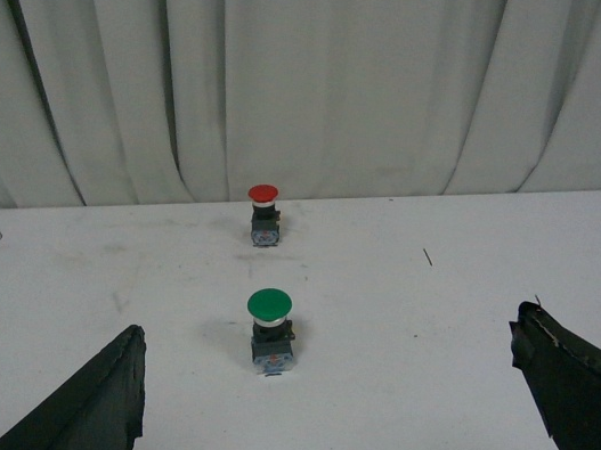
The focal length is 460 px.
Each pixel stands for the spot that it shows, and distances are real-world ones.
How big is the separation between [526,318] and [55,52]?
62.4cm

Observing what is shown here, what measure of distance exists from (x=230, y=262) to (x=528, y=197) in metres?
0.470

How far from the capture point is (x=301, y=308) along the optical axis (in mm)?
500

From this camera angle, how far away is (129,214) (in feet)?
2.229

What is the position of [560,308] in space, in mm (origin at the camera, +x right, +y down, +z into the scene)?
(280, 90, 502)

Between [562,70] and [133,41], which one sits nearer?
[133,41]

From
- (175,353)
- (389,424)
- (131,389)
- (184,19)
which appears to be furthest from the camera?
(184,19)

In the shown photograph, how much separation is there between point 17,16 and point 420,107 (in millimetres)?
532

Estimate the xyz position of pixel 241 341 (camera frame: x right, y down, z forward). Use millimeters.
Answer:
(-60, 118, 456)

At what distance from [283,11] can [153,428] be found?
468 millimetres

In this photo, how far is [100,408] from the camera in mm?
77

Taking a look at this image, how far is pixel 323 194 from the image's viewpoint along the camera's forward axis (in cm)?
70.5

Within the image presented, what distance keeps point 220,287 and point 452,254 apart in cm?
29.3

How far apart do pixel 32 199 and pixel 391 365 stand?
59.2 centimetres

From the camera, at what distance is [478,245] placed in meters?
0.604

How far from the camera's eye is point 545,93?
618 millimetres

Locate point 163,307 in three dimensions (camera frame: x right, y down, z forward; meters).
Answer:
(-0.153, 0.092, 0.500)

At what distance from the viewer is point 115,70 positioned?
0.564 metres

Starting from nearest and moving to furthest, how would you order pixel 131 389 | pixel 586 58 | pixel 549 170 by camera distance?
pixel 131 389
pixel 586 58
pixel 549 170

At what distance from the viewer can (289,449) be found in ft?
1.173

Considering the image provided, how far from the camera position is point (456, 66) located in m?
0.595

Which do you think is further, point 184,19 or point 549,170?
point 549,170

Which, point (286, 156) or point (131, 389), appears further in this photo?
point (286, 156)
